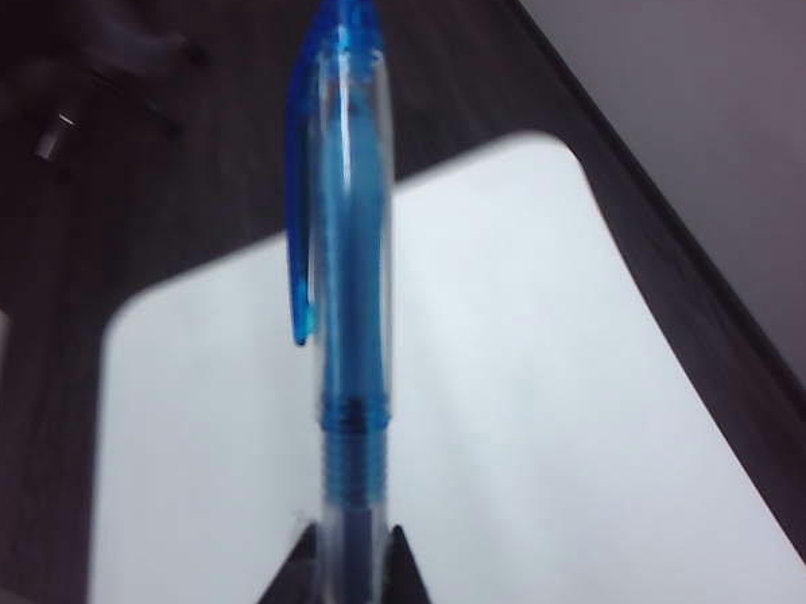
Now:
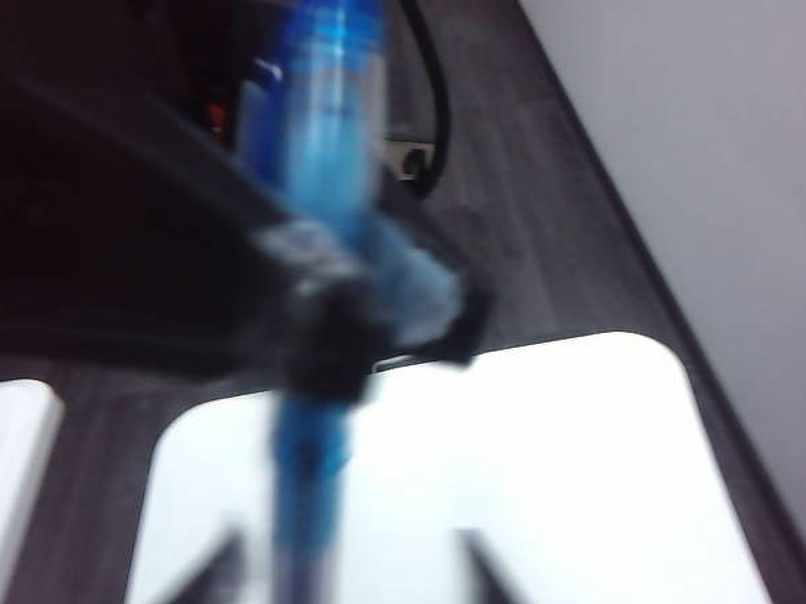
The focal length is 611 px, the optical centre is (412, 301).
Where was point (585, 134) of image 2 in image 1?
[516, 0]
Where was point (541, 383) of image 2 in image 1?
[442, 195]
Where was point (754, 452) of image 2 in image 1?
[715, 267]
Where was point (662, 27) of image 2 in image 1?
out of view
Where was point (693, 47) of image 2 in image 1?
out of view
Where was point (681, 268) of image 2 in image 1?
[622, 108]
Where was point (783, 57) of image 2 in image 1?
out of view
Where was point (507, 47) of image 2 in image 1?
out of view
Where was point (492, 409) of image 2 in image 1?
[399, 227]
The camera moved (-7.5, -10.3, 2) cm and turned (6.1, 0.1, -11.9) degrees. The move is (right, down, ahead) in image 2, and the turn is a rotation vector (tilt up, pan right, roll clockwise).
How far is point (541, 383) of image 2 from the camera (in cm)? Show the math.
In image 1: (442, 195)
Lens distortion: small
With the camera's turn undone = (442, 195) rotated by (-6.1, -0.1, 11.9) degrees = (455, 269)
Shift in y = 269 - 383 = -114 px
Pixels from centre = 269 - 301 = -32 px
Depth = (focal length * move down - pixels from centre * move ahead) / shift = (611 * (-10.3) - (-32) * 2) / (-114) = (-6293.3 - (-64)) / (-114) = -6229.3 / (-114) = 54.6 cm
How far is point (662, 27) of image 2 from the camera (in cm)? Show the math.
In image 1: out of view, so can't triangulate
Depth by eye ~ 128.7 cm
